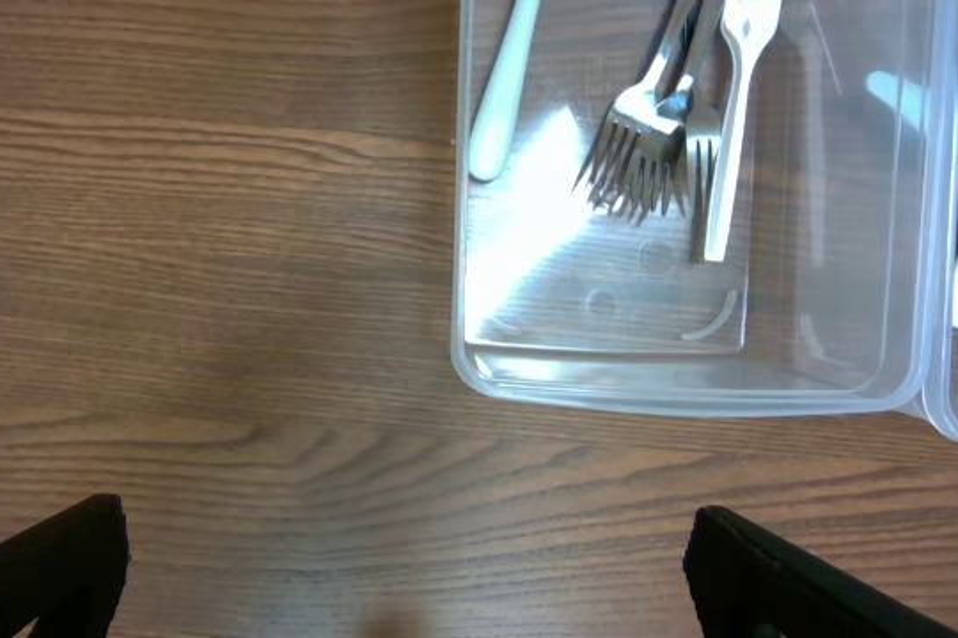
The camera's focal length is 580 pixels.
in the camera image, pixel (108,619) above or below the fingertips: below
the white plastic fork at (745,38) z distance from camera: 11.8 in
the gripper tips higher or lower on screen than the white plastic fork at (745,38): lower
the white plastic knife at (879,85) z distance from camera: 12.3 in
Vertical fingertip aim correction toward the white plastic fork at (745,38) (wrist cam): up
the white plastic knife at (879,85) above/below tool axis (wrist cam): up 2.0 in
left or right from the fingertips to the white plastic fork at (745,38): right
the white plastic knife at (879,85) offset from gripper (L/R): right 10.1 in
